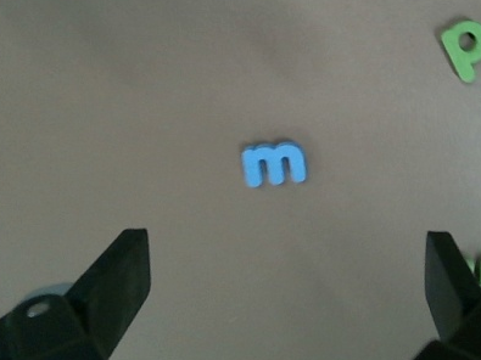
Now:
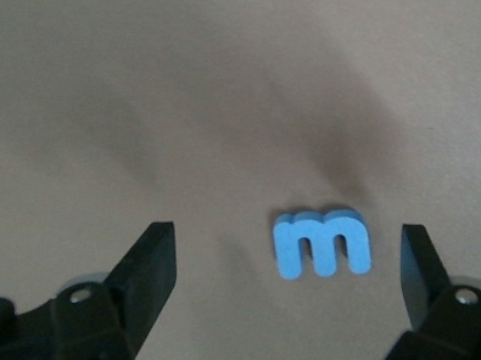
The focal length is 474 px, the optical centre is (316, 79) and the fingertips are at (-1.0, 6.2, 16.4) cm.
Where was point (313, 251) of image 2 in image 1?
[268, 168]
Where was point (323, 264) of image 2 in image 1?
[275, 177]
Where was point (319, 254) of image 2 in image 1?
[272, 170]
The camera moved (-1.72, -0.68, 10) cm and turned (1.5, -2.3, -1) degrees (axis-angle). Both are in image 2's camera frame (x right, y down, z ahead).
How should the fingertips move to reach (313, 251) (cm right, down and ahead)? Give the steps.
In image 1: (268, 168)
Lens distortion: small
Without the rotation = (268, 168) rotated by (-1.5, 2.3, 1) degrees = (285, 180)
Disparity in y = 180 - 251 = -71 px
Pixels from centre = 180 - 79 = 101 px
Depth = (focal length × move down - pixels from centre × move ahead) / disparity = (474 × (-0.68) - 101 × 10) / (-71) = (-322.32 - 1010) / (-71) = -1332.32 / (-71) = 18.8 cm
Right of the camera = (x - centre x) × depth / focal length = (313 - 316) × 18.8 / 474 = -0.1 cm
Down from the camera = (y - centre y) × depth / focal length = (251 - 79) × 18.8 / 474 = 6.8 cm
From the fingertips = (right, down, depth) - fingertips = (-0.1, 6.8, 18.8) - (-1.0, 6.2, 16.4) = (0.9, 0.6, 2.4) cm
If I closed now, would that point be between the fingertips? no
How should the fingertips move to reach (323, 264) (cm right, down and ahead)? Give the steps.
In image 1: (275, 177)
Lens distortion: small
Without the rotation = (275, 177) rotated by (-1.5, 2.3, 1) degrees = (292, 189)
Disparity in y = 189 - 264 = -75 px
Pixels from centre = 189 - 79 = 110 px
Depth = (focal length × move down - pixels from centre × move ahead) / disparity = (474 × (-0.68) - 110 × 10) / (-75) = (-322.32 - 1100) / (-75) = -1422.32 / (-75) = 19.0 cm
Right of the camera = (x - centre x) × depth / focal length = (323 - 316) × 19.0 / 474 = 0.3 cm
Down from the camera = (y - centre y) × depth / focal length = (264 - 79) × 19.0 / 474 = 7.4 cm
From the fingertips = (right, down, depth) - fingertips = (0.3, 7.4, 19.0) - (-1.0, 6.2, 16.4) = (1.3, 1.2, 2.6) cm
If I closed now, would that point be between the fingertips? no
